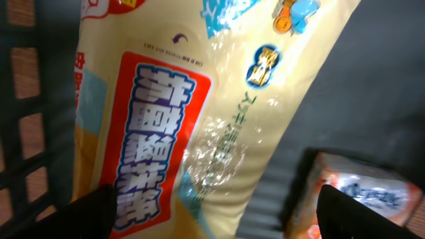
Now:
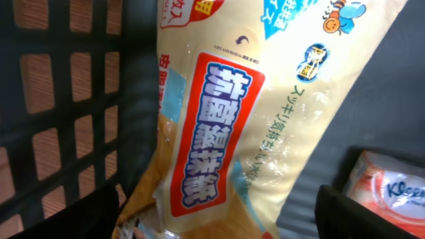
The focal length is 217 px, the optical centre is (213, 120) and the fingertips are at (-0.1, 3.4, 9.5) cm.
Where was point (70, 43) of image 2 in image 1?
out of view
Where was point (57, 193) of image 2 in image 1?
out of view
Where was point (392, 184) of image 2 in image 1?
[347, 186]
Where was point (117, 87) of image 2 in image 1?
[38, 91]
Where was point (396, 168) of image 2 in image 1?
[350, 169]
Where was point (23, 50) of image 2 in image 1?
out of view
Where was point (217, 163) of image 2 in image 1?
[159, 177]
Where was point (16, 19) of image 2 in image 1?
out of view
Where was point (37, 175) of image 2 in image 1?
out of view
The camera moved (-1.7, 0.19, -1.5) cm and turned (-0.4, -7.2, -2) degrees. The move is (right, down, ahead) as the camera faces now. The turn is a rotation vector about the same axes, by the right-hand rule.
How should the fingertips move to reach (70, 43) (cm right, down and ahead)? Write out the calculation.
Match in image 1: out of view, so can't triangulate
Estimated depth ≈ 10.6 cm
Right of the camera = (x − centre x) × depth / focal length = (70 − 213) × 10.6 / 217 = -7.0 cm
Down from the camera = (y − centre y) × depth / focal length = (43 − 120) × 10.6 / 217 = -3.8 cm
Offset = (right, down, depth) − fingertips = (-7.0, -3.8, 10.6) − (-0.1, 3.4, 9.5) = (-6.9, -7.2, 1.1) cm
Between the fingers? no
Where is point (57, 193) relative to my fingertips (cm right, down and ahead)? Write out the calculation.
Match in image 1: out of view, so can't triangulate
Estimated depth ≈ 12.3 cm
Right of the camera ≈ -9.0 cm
Down from the camera ≈ 4.2 cm
Offset = (right, down, depth) − fingertips = (-9.0, 4.2, 12.3) − (-0.1, 3.4, 9.5) = (-8.9, 0.8, 2.8) cm
Between the fingers? no
